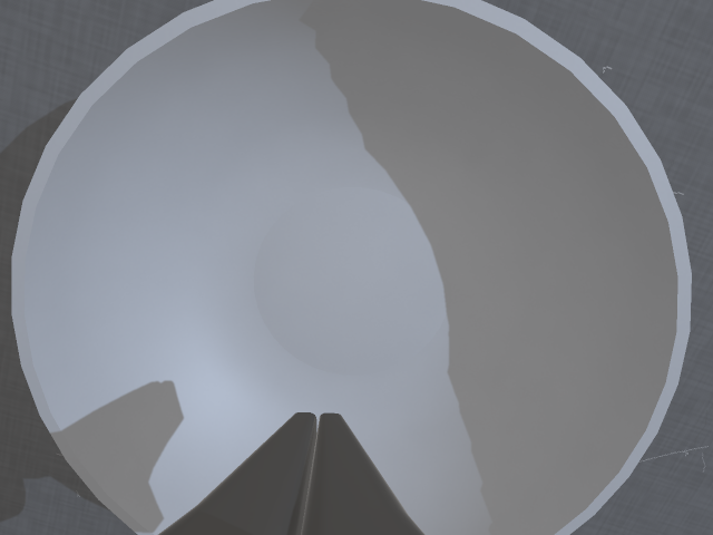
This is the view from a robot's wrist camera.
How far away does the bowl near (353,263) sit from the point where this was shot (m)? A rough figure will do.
0.16
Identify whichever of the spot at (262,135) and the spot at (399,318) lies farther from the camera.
spot at (399,318)
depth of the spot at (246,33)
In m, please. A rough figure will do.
0.11
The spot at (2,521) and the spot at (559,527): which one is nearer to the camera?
spot at (559,527)
